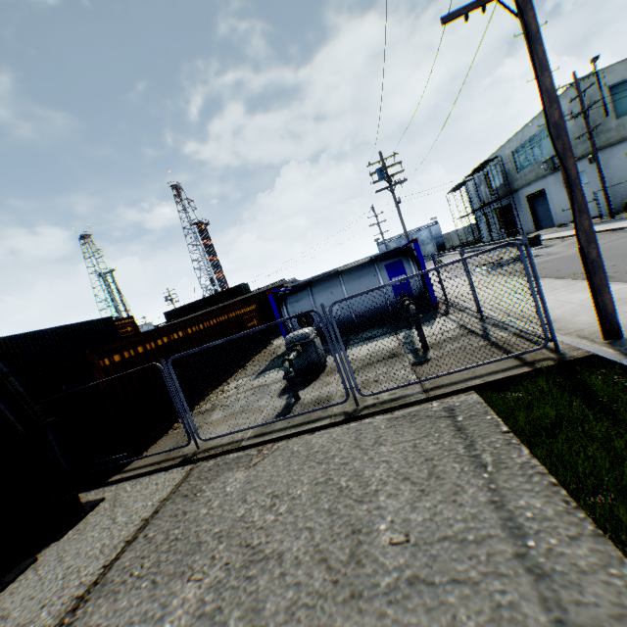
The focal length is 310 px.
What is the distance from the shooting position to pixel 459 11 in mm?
5191

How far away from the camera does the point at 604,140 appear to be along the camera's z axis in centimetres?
2245

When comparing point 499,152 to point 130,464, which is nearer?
point 130,464

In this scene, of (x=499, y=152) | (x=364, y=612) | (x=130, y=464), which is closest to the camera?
(x=364, y=612)

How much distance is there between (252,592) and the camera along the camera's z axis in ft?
8.12

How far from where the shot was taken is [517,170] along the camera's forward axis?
33062 mm

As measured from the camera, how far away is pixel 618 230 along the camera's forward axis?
17.0 m

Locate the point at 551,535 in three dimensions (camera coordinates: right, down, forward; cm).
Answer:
(160, 149, 211)

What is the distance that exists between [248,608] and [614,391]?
197 inches

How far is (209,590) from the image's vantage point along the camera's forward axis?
8.64 ft

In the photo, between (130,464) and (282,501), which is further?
(130,464)

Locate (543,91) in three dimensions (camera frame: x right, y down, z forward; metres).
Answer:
(3.69, -3.56, 5.04)

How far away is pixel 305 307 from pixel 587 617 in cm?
1275

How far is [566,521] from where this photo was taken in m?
2.16

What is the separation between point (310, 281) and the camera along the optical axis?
47.7ft

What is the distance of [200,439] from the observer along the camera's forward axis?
276 inches

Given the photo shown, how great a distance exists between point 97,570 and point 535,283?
291 inches

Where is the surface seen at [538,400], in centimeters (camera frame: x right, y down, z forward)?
(333, 128, 464)

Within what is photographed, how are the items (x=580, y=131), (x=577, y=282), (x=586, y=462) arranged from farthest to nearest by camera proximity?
1. (x=580, y=131)
2. (x=577, y=282)
3. (x=586, y=462)

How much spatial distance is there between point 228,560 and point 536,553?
97.7 inches

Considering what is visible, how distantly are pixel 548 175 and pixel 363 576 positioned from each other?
121 ft

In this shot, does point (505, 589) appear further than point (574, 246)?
No

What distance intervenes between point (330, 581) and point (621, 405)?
167 inches
